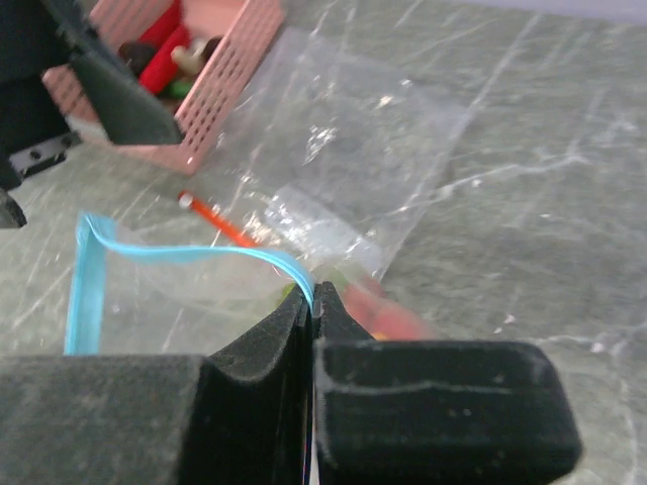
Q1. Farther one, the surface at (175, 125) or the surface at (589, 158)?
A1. surface at (589, 158)

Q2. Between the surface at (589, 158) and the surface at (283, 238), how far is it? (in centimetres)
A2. 34.0

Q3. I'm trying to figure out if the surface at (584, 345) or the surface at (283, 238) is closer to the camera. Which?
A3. surface at (584, 345)

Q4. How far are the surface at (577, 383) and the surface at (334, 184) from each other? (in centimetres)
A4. 30.9

